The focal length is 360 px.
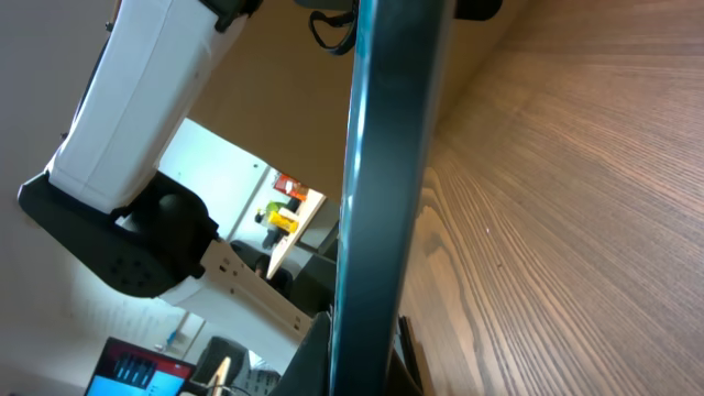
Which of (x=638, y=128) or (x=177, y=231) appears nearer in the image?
(x=177, y=231)

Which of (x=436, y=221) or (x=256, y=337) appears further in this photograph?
(x=436, y=221)

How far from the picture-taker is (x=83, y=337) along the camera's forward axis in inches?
126.81

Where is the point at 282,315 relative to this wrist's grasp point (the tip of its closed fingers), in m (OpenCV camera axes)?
(-0.070, 0.091, 0.285)

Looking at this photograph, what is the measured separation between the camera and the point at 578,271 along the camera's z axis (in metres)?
0.363

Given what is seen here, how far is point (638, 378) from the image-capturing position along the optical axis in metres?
0.277

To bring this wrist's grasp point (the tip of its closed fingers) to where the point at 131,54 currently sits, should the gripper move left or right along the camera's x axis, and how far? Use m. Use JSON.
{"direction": "left", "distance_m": 0.137}

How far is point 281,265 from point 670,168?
108.88 inches

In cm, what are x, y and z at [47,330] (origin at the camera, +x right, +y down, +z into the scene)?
(-265.4, 117.9, 312.0)

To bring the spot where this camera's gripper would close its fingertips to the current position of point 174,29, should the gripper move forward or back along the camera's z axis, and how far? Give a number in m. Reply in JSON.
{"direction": "forward", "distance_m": 0.122}

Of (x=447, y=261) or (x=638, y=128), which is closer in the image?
(x=638, y=128)

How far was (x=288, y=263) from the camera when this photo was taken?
9.482ft

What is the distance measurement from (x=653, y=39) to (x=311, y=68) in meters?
0.556

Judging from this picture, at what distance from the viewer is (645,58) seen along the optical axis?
0.414 meters

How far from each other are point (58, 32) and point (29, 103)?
492mm

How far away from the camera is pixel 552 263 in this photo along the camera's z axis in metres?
0.393

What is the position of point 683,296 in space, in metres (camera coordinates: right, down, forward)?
(0.262, 0.078, 0.276)

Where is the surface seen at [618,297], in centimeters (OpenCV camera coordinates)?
(24.3, 9.0, 31.6)

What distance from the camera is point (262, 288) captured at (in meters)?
0.377

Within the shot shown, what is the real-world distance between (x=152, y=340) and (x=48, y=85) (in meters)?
2.381

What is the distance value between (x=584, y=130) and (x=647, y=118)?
7.2 cm

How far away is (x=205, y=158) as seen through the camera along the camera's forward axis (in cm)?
276.6

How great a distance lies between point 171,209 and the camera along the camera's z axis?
1.038 feet

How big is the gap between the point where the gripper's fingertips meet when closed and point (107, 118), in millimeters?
240

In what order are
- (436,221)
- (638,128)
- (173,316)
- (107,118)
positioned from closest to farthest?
1. (107,118)
2. (638,128)
3. (436,221)
4. (173,316)

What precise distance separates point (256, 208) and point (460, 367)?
8.856 ft

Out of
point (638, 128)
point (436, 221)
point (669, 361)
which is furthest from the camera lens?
point (436, 221)
